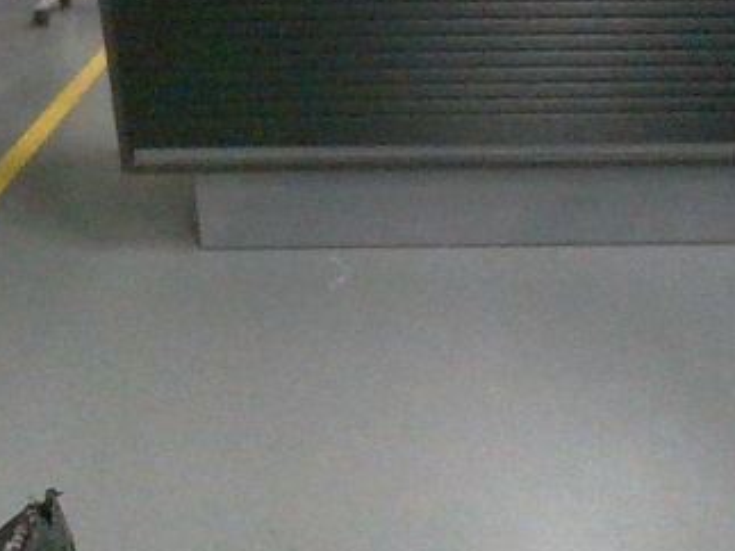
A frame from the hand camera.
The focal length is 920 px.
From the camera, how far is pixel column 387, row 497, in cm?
90.6 cm
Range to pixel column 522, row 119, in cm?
133.8 cm
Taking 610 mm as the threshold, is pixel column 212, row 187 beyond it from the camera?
yes
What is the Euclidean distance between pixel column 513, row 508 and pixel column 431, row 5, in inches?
27.9 in
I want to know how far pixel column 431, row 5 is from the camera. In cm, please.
127.2 cm
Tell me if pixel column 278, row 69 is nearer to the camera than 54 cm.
no
